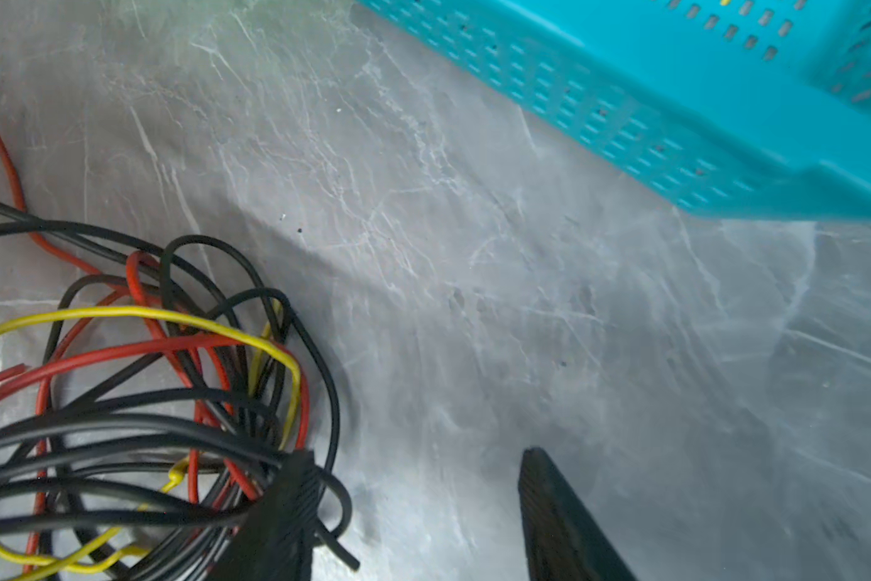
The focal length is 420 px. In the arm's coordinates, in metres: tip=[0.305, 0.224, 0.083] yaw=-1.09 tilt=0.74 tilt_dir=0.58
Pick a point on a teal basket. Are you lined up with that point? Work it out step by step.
Teal basket: pixel (851, 85)
Where the gripper would land if lowered straight down: (444, 425)
Gap right in the image ~ 0.148 m
Gap up in the image ~ 0.113 m
Image right, in the arm's axes = (cos(yaw), sin(yaw)) = (cos(-1.09), sin(-1.09)) = (0.462, -0.887)
Image up, in the arm's axes = (-sin(yaw), cos(yaw)) = (0.887, 0.462)
Move = gap right * image right + gap up * image up = 0.148 * (0.462, -0.887) + 0.113 * (0.887, 0.462) = (0.169, -0.079) m
New position = tip + move = (0.305, 0.224) + (0.169, -0.079) = (0.474, 0.145) m
Distance to move = sqrt(0.169**2 + (-0.079)**2) = 0.187 m
Lined up (within 0.02 m)? 0.187 >= 0.02, so no
